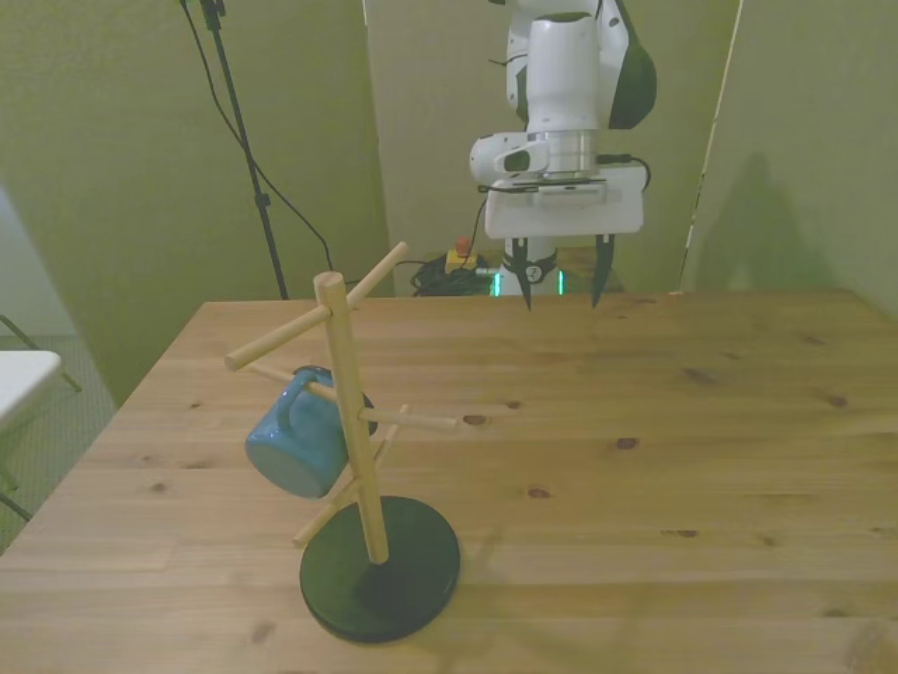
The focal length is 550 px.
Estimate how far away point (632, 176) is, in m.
0.677
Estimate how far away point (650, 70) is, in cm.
69.8
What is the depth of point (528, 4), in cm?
82.1
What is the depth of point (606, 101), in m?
0.706
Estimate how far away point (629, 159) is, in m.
0.682
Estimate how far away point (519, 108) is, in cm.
71.0
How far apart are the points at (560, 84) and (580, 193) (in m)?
0.129
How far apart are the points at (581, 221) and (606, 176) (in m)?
0.061
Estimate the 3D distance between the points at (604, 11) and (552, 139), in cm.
26.4
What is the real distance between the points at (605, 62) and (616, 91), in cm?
4.0
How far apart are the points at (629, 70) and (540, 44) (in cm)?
13.8
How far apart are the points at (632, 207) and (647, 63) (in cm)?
18.5
